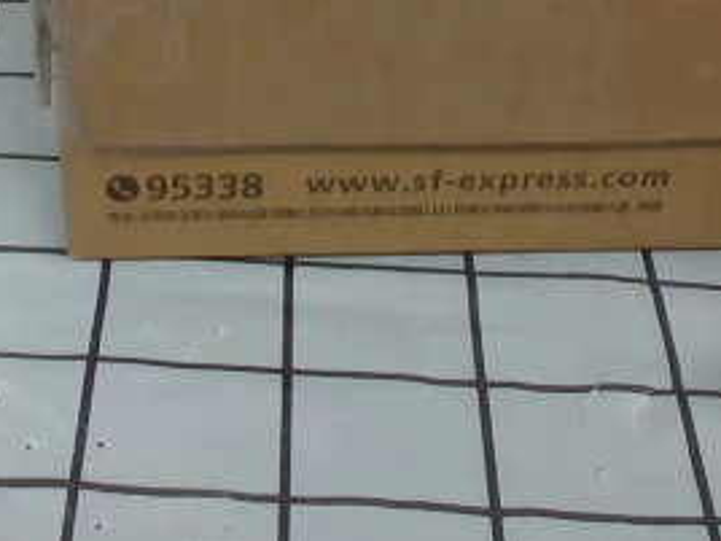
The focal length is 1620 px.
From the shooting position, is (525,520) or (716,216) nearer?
(525,520)

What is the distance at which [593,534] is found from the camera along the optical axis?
14.86 inches

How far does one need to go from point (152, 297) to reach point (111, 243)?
0.018 metres

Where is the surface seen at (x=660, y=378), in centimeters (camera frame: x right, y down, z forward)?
(7.5, 2.7, 41.7)

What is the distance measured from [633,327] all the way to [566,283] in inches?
0.86

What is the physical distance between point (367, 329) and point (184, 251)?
0.173ft

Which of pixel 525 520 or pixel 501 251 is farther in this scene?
pixel 501 251

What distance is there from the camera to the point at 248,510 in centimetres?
37.3

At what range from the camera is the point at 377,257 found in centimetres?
44.2

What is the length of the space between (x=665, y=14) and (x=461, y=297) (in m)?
0.093

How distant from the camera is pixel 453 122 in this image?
40.4 centimetres

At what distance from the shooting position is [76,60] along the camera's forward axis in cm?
37.4

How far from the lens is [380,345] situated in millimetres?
418

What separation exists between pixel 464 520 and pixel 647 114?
0.368ft

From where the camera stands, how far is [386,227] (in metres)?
0.430

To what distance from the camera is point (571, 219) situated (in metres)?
0.437

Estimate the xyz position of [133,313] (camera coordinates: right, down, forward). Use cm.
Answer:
(-5.9, 1.1, 41.7)

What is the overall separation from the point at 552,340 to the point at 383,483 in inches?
2.69

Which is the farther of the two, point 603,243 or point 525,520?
point 603,243

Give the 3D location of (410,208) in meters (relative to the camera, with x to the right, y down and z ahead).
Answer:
(0.013, -0.016, 0.426)

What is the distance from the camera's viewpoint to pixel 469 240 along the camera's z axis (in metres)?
0.439
